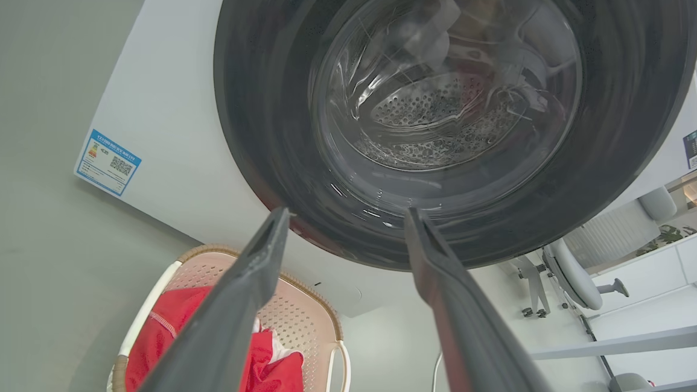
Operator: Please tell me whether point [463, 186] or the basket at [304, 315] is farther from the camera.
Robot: The basket at [304, 315].
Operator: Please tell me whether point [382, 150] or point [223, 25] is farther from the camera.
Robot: Point [382, 150].
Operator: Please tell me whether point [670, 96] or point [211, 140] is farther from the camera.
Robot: Point [211, 140].
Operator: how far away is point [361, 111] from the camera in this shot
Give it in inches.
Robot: 14.6 inches.
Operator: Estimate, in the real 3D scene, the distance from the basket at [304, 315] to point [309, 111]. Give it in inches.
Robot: 13.5 inches.
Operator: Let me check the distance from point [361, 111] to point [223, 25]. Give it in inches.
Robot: 6.8 inches.
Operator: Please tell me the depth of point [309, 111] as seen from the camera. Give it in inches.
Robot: 13.6 inches.
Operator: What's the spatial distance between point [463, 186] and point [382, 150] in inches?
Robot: 5.2 inches.
